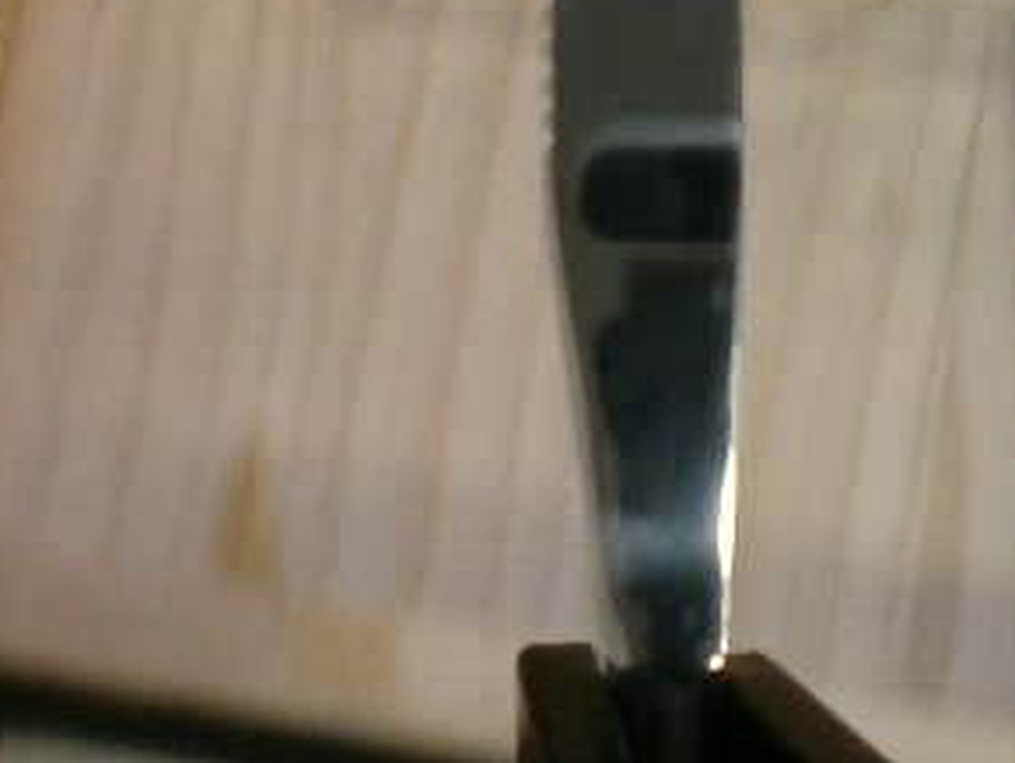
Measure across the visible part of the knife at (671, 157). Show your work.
True span ≈ 1.5 cm
Edge pixels: (551, 157), (740, 157)
Span in pixels = 740 - 551 = 189 px
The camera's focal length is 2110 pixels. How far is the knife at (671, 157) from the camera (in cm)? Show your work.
Distance = focal length × true span / span in pixels = 2110 × 1.5 / 189 = 16.7 cm
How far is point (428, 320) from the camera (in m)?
0.440
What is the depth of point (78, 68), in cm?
46.1
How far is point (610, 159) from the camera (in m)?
0.166
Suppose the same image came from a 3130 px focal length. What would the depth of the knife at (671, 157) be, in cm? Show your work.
Distance = focal length × true span / span in pixels = 3130 × 1.5 / 189 = 24.8 cm
